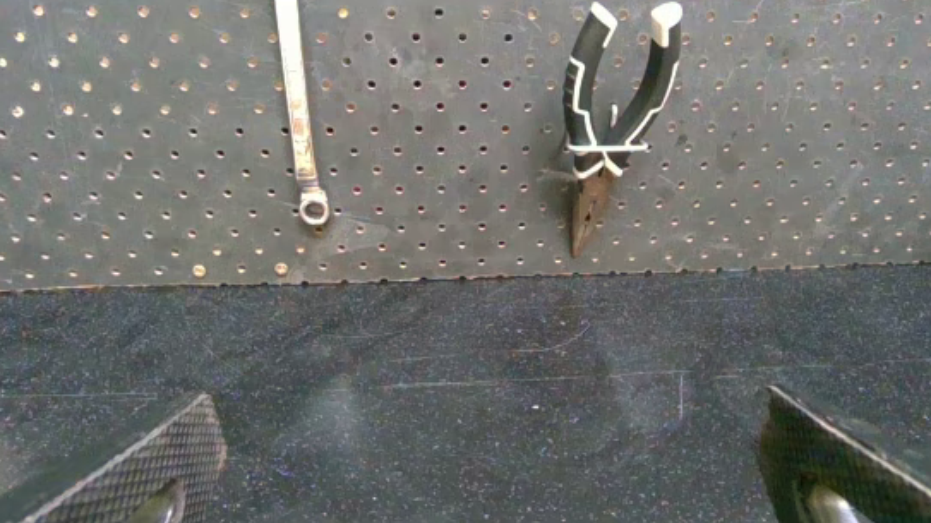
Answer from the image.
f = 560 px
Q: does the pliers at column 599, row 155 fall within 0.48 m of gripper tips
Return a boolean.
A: True
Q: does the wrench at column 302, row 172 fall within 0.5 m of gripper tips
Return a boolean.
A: True
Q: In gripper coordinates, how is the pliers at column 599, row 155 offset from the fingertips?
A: 0.055 m right, 0.032 m down, 0.227 m forward
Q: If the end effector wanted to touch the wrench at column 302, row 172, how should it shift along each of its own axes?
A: 0.119 m left, 0.050 m down, 0.233 m forward
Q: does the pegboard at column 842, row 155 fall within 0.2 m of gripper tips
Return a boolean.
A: False
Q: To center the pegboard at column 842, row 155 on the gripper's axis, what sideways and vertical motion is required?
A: 0.223 m right, 0.050 m down
